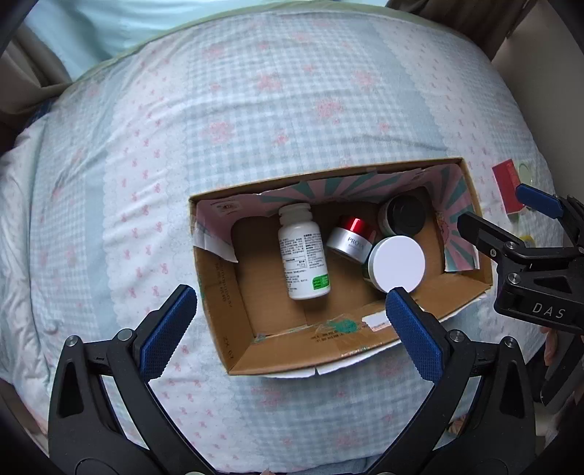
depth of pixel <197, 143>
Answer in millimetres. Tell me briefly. The depth is 304 mm.
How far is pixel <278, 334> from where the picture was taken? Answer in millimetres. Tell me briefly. 257 mm or so.
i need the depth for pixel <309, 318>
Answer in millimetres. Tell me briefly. Looks like 270 mm.
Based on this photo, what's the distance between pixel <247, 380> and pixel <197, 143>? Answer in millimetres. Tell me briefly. 353 mm or so.
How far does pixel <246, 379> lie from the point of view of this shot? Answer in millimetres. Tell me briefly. Looks like 254 mm.
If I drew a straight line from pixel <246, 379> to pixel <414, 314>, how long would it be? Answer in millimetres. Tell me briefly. 278 mm
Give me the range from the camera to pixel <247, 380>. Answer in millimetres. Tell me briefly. Around 254 mm.
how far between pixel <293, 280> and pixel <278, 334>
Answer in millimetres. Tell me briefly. ~80 mm
